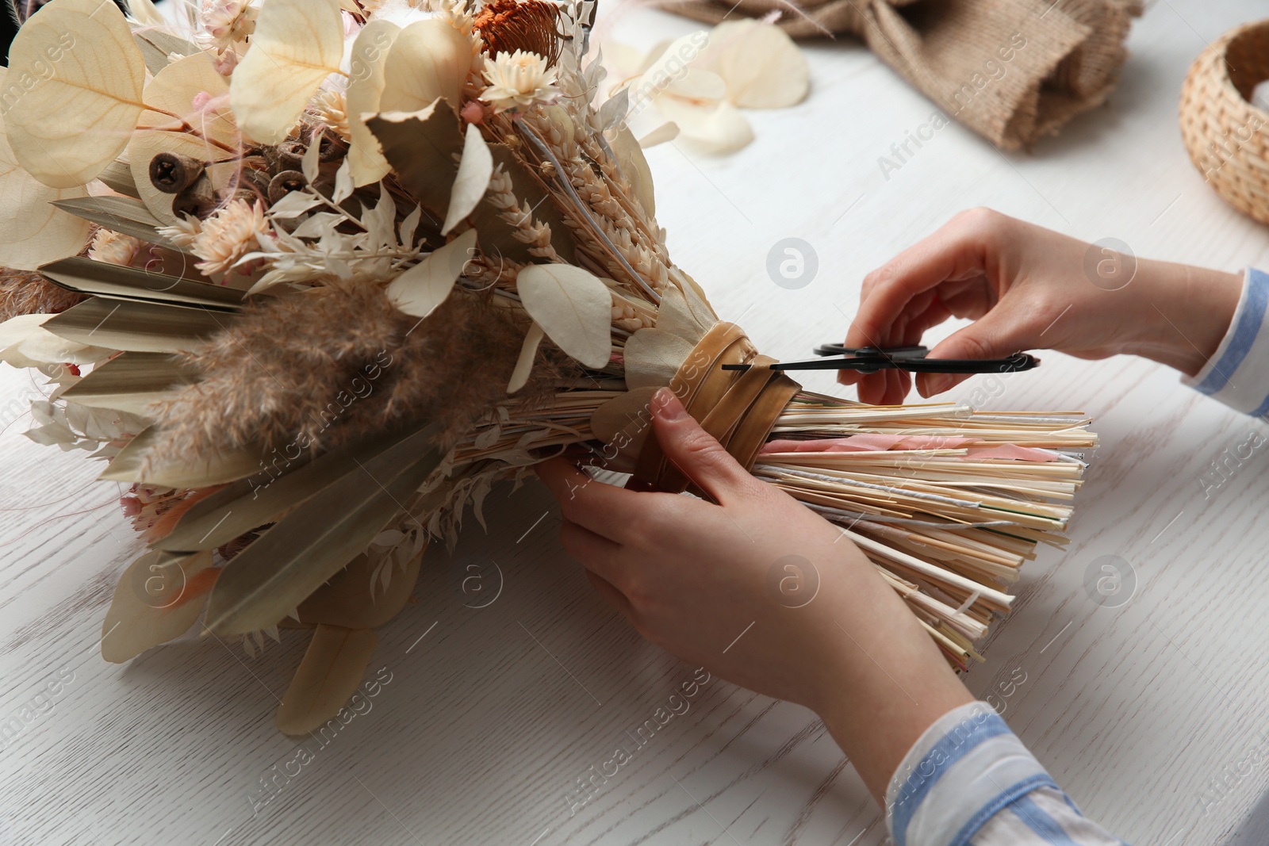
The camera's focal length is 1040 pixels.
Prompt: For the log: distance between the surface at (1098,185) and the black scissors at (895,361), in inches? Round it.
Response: Roughly 9 in.

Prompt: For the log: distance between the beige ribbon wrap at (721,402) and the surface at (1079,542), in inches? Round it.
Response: Roughly 7 in.

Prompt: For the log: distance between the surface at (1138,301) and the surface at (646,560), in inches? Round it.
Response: Roughly 10 in.

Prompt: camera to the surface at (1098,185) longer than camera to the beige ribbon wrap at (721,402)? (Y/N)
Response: Y

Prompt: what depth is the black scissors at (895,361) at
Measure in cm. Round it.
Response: I'd estimate 43 cm.

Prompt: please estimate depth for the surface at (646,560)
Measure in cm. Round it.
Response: Depth: 38 cm.

